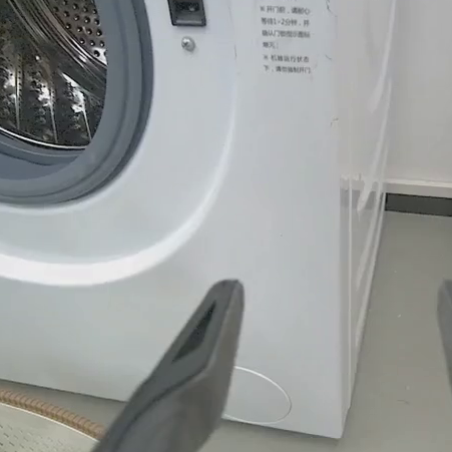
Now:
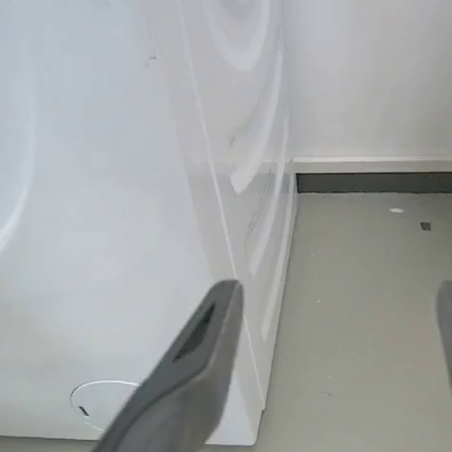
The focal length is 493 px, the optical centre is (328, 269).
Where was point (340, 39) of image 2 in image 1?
[445, 75]
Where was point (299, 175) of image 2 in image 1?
[388, 195]
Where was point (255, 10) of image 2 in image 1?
[382, 55]
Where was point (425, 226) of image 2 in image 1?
out of view
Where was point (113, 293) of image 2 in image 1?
[255, 293]
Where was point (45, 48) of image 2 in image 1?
[254, 104]
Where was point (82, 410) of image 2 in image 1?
hidden
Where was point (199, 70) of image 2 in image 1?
[354, 120]
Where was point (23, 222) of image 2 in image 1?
[198, 231]
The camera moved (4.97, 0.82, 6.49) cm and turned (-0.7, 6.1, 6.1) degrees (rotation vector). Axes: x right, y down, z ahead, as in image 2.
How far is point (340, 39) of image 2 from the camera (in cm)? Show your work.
In image 1: (445, 75)
Lens distortion: small
Without the rotation = (445, 75) rotated by (0.7, -6.1, -6.1) degrees = (370, 63)
Shift in x = 370 - 340 = 30 px
Pixels from centre = 370 - 328 = 42 px
Depth = (focal length * move right - pixels from centre * move ahead) / shift = (493 * 4.97 - 42 * 6.49) / 30 = (2450.21 - 272.58) / 30 = 2177.63 / 30 = 72.6 cm
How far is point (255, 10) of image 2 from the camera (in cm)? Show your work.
In image 1: (382, 55)
Lens distortion: small
Without the rotation = (382, 55) rotated by (0.7, -6.1, -6.1) degrees = (306, 47)
Shift in x = 306 - 255 = 51 px
Pixels from centre = 306 - 328 = -22 px
Depth = (focal length * move right - pixels from centre * move ahead) / shift = (493 * 4.97 - (-22) * 6.49) / 51 = (2450.21 - (-142.78)) / 51 = 2592.99 / 51 = 50.8 cm
